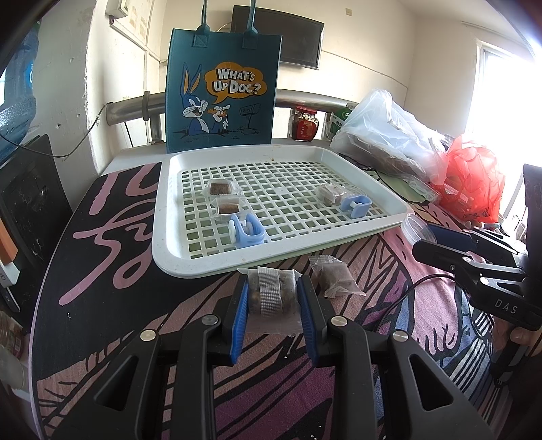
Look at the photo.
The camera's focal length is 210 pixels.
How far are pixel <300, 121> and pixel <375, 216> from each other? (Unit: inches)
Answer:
about 15.5 in
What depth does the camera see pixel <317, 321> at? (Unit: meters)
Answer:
about 0.079 m
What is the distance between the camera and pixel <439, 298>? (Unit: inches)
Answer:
about 6.7 in
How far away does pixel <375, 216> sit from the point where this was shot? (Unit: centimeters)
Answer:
about 26.6 cm
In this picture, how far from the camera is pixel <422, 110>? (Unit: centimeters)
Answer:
about 164.7 cm
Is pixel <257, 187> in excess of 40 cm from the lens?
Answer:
no
